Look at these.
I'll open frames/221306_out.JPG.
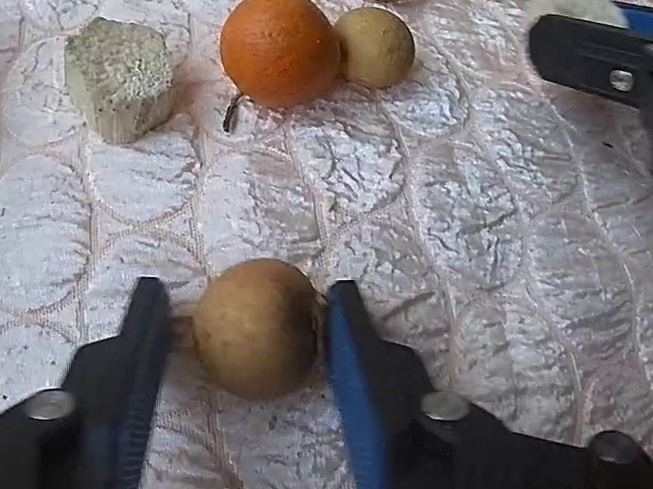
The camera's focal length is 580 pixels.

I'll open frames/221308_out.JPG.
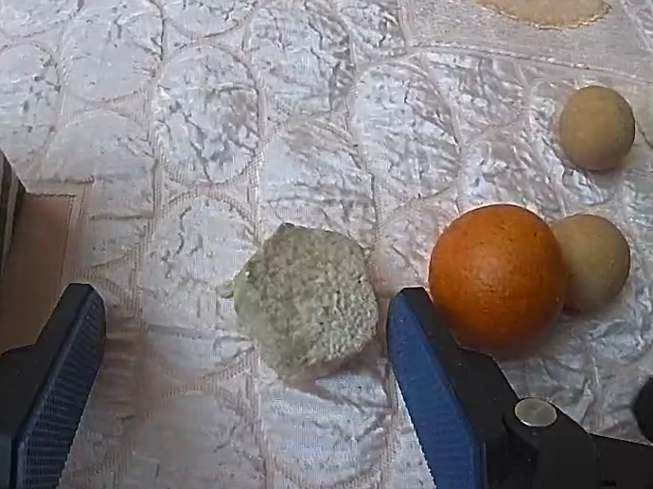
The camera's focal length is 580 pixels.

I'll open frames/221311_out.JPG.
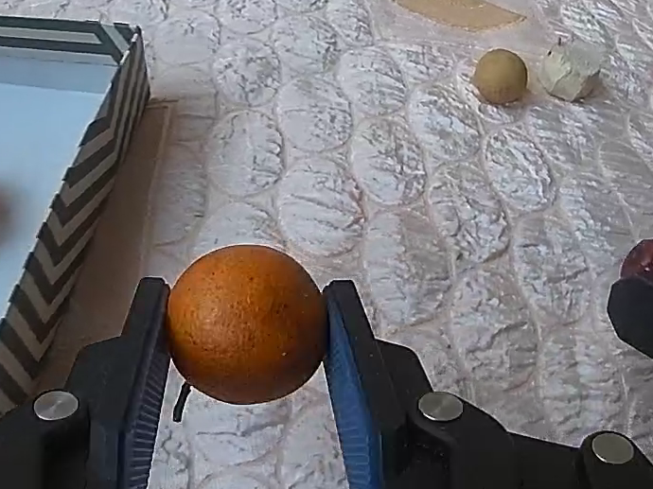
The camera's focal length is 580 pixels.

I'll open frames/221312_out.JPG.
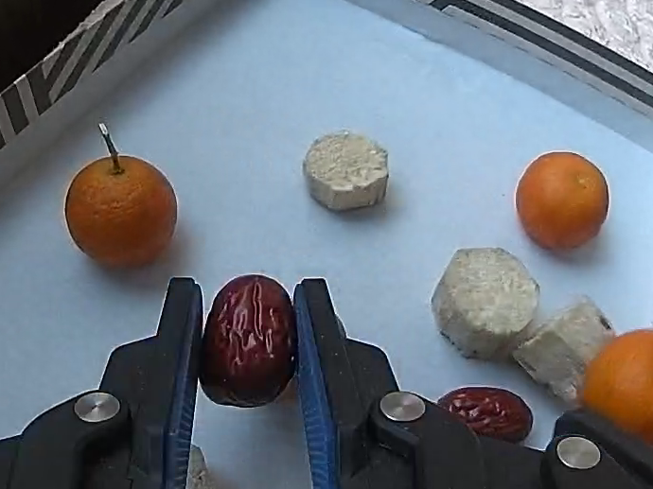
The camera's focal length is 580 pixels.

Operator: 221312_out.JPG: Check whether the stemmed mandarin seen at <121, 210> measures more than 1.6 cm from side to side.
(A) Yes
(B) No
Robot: (A) Yes
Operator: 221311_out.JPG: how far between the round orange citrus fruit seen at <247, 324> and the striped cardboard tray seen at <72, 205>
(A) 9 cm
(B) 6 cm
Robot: (A) 9 cm
